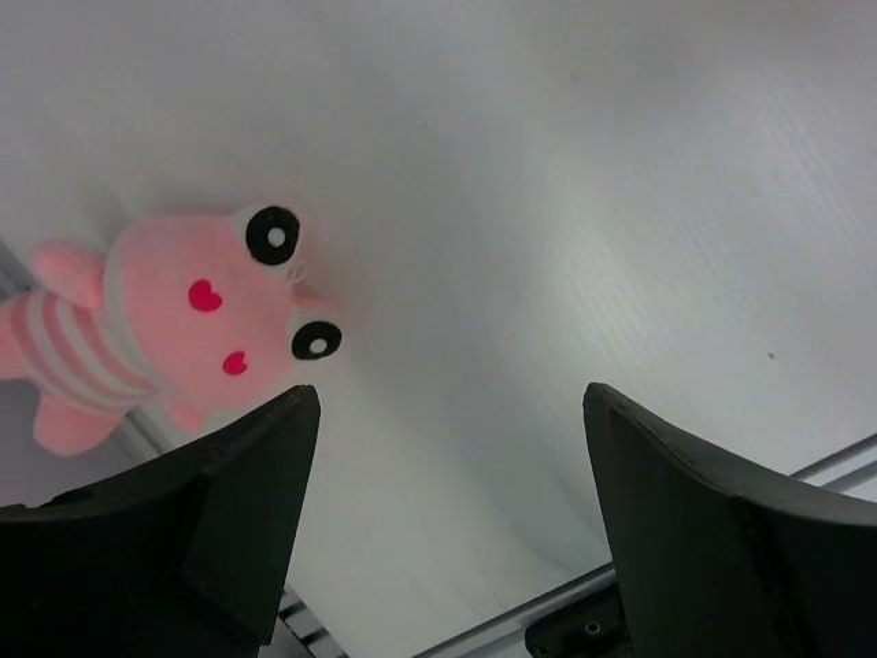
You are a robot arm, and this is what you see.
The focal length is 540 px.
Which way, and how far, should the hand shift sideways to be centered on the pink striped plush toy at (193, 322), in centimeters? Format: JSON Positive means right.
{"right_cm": -12.3}

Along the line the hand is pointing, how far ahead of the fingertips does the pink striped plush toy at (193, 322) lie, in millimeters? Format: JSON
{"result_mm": 85}

